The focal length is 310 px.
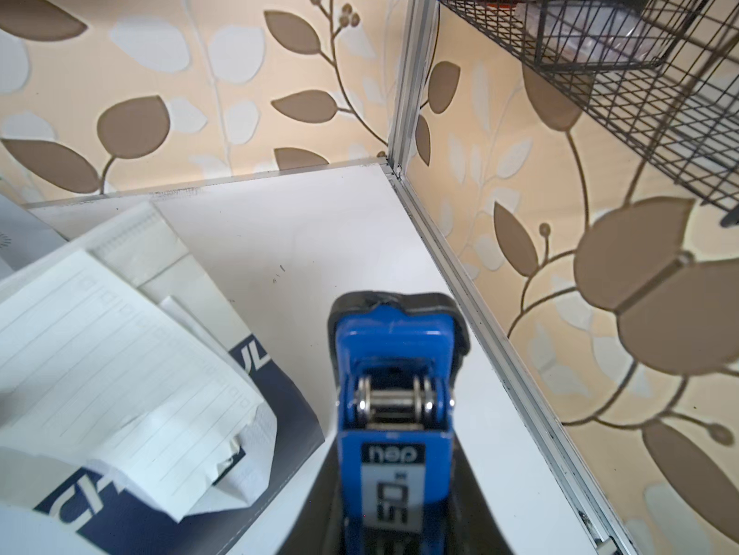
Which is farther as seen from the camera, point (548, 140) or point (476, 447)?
point (476, 447)

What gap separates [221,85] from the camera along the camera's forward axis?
1.553 feet

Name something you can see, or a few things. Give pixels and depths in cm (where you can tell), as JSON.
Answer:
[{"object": "white lined receipt", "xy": [96, 365], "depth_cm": 16.2}, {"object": "blue stapler", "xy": [393, 385]}]

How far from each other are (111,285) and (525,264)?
39.1cm

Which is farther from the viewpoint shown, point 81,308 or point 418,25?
point 418,25

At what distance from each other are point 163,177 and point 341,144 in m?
0.311

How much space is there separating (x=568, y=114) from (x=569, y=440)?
34.7 centimetres

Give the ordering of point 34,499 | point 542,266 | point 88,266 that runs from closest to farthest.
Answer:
1. point 88,266
2. point 34,499
3. point 542,266

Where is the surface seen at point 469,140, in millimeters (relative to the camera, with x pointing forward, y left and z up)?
(428, -143, 181)

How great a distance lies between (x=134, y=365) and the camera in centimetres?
17.0

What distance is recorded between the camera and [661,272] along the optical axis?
0.791 ft

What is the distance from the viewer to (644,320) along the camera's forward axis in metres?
0.262

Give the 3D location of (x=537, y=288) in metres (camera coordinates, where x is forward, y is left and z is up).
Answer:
(0.369, -0.207, -0.012)

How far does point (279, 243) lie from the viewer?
20.17 inches

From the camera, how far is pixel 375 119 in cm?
59.4

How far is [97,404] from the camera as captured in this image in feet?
0.544

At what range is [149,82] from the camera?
444mm

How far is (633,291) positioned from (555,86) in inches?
7.53
